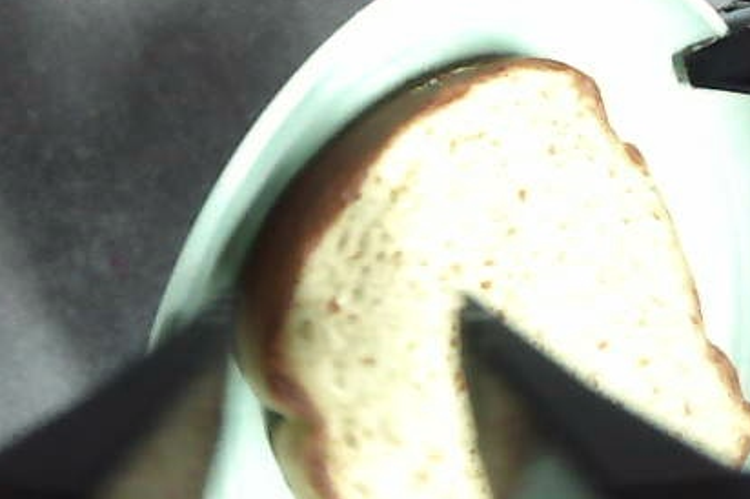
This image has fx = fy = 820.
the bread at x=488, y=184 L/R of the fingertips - right
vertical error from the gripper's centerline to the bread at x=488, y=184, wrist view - up 1.8 centimeters
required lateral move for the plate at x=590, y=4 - right
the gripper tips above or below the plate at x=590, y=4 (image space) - below
